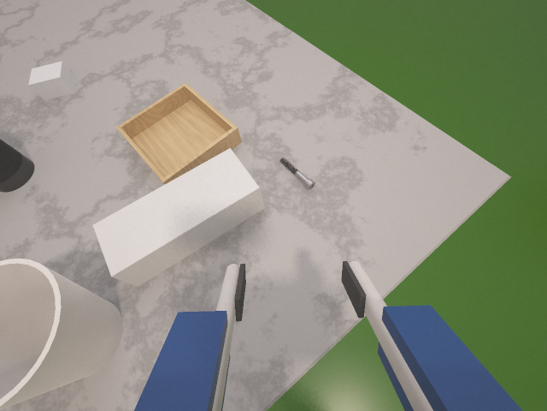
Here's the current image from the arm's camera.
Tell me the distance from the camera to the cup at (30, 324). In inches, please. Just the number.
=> 8.0
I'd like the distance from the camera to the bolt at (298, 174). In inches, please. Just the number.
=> 10.4
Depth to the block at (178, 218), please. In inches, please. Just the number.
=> 8.6
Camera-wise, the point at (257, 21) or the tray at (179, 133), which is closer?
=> tray at (179, 133)
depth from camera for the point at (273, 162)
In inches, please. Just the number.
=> 11.1
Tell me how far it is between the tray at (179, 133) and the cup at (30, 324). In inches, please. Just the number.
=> 8.1
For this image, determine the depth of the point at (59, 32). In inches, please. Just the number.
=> 16.5
